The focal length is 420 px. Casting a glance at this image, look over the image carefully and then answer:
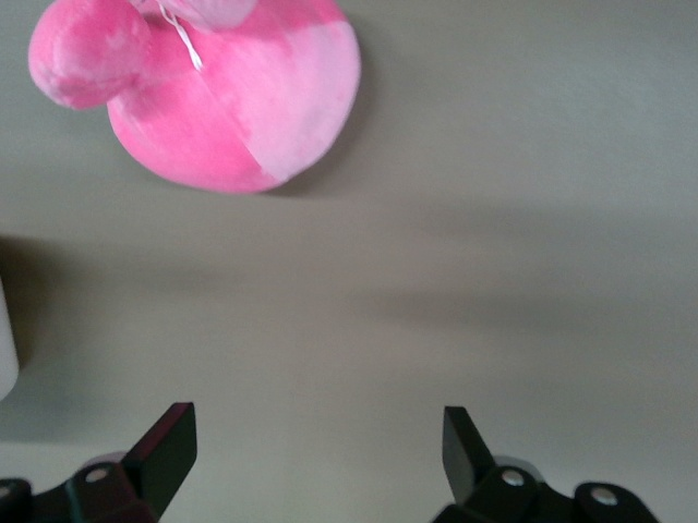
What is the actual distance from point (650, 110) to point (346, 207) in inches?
11.32

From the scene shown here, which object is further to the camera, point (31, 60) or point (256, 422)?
point (256, 422)

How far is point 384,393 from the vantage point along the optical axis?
46.7 cm

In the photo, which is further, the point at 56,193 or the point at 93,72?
the point at 56,193

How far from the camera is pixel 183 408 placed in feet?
0.467

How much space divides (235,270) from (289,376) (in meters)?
0.132

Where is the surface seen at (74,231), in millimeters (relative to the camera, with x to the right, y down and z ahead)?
(-276, -32, 417)

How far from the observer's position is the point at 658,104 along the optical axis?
37.3 cm

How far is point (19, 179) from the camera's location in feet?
1.318

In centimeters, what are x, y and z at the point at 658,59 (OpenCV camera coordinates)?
(26.5, -17.7, 36.2)

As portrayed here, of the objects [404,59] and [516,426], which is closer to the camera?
[404,59]

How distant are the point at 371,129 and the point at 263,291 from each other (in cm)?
19.2

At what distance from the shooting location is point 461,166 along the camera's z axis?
392 millimetres

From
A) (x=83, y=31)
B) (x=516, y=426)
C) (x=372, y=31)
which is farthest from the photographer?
(x=516, y=426)

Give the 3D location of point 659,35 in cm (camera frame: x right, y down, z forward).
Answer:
(26.2, -19.4, 35.7)

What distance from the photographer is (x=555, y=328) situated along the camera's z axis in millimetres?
440

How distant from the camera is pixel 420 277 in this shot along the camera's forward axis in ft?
1.396

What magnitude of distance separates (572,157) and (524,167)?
0.044m

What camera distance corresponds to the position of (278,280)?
429 mm

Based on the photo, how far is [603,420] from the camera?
0.473 m

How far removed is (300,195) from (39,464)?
0.462m

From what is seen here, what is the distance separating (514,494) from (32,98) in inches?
18.82

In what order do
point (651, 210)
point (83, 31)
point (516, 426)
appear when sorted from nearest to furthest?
point (83, 31)
point (651, 210)
point (516, 426)
